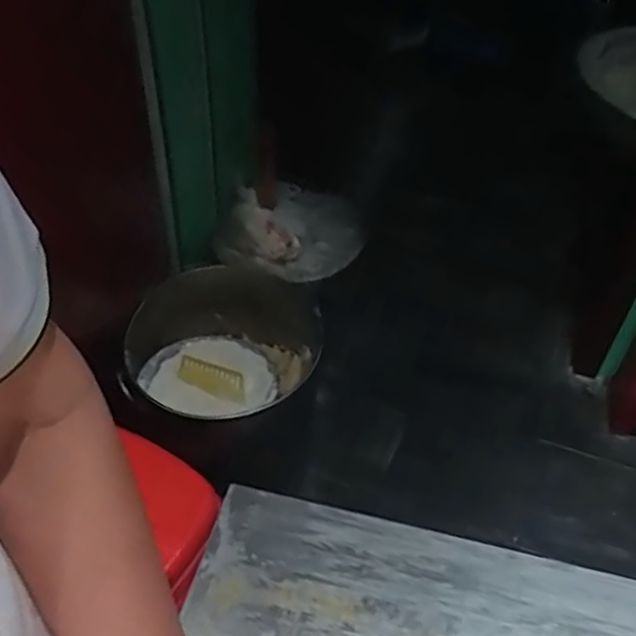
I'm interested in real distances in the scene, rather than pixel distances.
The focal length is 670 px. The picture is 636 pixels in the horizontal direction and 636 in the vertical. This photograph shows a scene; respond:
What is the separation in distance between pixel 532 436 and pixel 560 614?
3.868ft

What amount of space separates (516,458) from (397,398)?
0.323 metres

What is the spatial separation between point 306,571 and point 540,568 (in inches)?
8.38

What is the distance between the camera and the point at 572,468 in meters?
1.661

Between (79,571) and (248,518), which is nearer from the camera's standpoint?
(79,571)

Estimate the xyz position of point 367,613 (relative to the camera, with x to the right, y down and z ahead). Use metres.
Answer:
(0.043, 0.254, 0.579)

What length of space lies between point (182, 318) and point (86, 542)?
4.151ft

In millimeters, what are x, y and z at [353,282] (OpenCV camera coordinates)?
(86, -86, 1652)

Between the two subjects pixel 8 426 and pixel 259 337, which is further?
pixel 259 337

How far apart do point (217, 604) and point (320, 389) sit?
1.151 metres

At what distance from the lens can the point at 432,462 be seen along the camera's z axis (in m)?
1.706

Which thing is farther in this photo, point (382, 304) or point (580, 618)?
point (382, 304)

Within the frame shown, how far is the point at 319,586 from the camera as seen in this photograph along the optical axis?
23.42 inches

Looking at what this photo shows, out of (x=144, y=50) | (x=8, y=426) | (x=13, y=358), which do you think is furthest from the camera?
(x=144, y=50)

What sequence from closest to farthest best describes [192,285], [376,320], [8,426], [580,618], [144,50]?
[8,426] < [580,618] < [144,50] < [192,285] < [376,320]

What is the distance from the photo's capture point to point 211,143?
169.0cm

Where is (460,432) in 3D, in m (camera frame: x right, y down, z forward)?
(0.359, 0.286, 1.694)

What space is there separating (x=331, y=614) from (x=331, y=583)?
0.027 m

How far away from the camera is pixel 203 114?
1630 millimetres

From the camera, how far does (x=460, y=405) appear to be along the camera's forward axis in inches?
66.61

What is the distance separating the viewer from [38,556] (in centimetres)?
37.5

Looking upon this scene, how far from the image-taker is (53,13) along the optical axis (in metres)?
1.391

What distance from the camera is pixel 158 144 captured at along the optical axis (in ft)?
4.407
